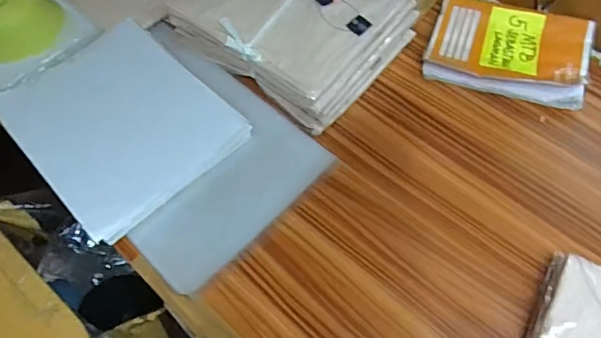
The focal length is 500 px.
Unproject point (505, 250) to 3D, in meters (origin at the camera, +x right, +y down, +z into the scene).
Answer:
(0.220, 0.087, 0.527)

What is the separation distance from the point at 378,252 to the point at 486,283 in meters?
0.115

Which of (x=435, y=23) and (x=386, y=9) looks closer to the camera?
(x=386, y=9)

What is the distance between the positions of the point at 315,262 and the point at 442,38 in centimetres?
35.6

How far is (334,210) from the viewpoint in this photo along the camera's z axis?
564 millimetres

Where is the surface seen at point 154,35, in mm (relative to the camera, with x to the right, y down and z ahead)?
(-206, -189, 707)

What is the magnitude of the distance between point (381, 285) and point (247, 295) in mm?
141

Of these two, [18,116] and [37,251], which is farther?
[37,251]

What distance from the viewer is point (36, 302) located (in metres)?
0.541

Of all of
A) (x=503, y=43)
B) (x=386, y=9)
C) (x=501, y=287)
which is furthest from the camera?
(x=503, y=43)

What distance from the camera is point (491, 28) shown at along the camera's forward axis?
66.7cm

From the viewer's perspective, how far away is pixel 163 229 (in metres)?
0.573

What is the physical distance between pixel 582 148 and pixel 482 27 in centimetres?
20.9

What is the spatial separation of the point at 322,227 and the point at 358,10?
0.867 ft

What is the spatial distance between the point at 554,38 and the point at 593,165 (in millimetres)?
227

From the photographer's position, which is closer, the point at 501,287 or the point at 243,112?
the point at 501,287

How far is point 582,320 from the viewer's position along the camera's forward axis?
45.4cm

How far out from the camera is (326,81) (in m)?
0.564

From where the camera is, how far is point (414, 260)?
53.6cm

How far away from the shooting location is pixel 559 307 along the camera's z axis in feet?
1.519

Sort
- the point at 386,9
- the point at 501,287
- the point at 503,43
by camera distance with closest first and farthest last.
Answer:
the point at 501,287 < the point at 386,9 < the point at 503,43

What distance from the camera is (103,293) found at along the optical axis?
70.7cm

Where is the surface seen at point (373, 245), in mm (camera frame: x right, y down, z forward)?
(81, 84, 547)
